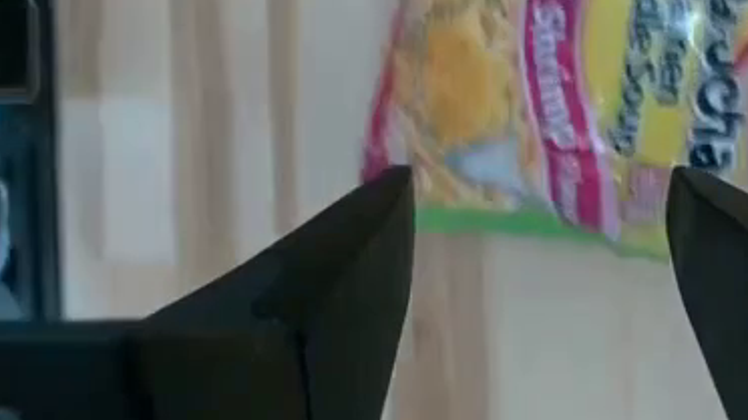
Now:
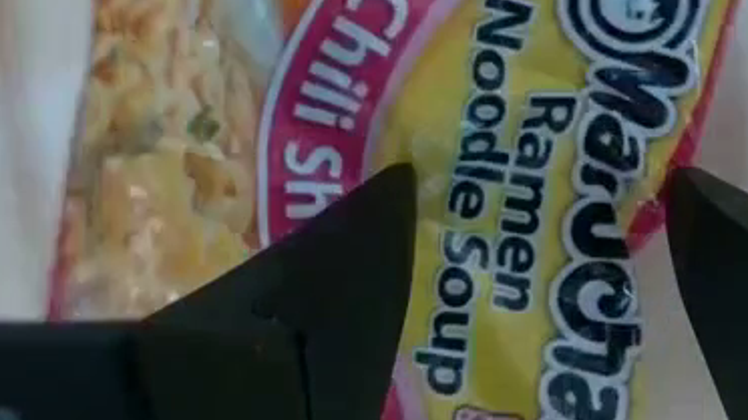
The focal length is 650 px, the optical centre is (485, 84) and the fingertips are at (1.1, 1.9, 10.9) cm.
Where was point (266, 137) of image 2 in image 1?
[525, 2]
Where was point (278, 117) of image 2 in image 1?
out of view
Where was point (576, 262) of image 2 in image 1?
[708, 76]
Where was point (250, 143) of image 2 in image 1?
[515, 6]
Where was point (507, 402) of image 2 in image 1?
[663, 160]
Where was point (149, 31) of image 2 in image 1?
out of view
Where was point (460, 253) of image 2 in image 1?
[637, 74]
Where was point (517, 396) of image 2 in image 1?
[670, 156]
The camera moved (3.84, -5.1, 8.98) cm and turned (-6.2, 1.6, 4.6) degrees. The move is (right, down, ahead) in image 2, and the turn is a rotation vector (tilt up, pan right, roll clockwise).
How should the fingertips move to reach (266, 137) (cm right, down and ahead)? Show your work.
Match in image 1: (525, 2)
Lens distortion: small
Without the rotation = (525, 2) rotated by (6.2, -1.6, -4.6) degrees = (498, -73)
Shift in x = 498 − 266 = 232 px
Pixels from centre = 498 − 485 = 13 px
Depth = (focal length × move right − pixels from centre × move ahead) / shift = (650 × 3.84 − 13 × 8.98) / 232 = (2496 − 116.74) / 232 = 2379.26 / 232 = 10.3 cm
Right of the camera = (x − centre x) × depth / focal length = (266 − 485) × 10.3 / 650 = -3.5 cm
Down from the camera = (y − centre y) × depth / focal length = (137 − 84) × 10.3 / 650 = 0.8 cm
Offset = (right, down, depth) − fingertips = (-3.5, 0.8, 10.3) − (1.1, 1.9, 10.9) = (-4.6, -1.1, -0.6) cm
Would closing now pinch that exact spot? maybe
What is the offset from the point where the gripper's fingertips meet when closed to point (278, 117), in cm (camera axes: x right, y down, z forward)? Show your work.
Match in image 1: out of view, so can't triangulate
Depth ≈ 9.9 cm
Right of the camera = (x − centre x) × depth / focal length = (278 − 485) × 9.9 / 650 = -3.2 cm
Down from the camera = (y − centre y) × depth / focal length = (117 − 84) × 9.9 / 650 = 0.5 cm
Offset = (right, down, depth) − fingertips = (-3.2, 0.5, 9.9) − (1.1, 1.9, 10.9) = (-4.3, -1.4, -1.0) cm
Would closing now pinch that exact spot? maybe
